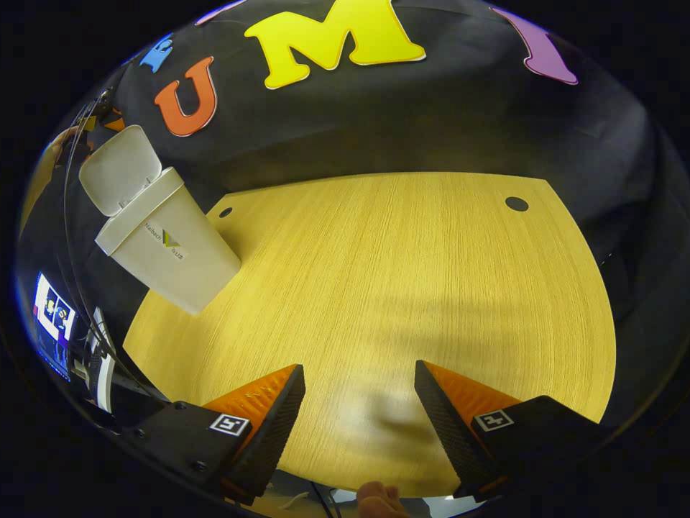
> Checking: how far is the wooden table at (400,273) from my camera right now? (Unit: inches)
13.6
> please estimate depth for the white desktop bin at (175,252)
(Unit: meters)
0.328
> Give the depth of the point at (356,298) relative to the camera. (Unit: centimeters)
34.0
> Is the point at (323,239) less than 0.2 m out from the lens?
no
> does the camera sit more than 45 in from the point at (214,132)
no
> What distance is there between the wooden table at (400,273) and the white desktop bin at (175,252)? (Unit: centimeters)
39.2
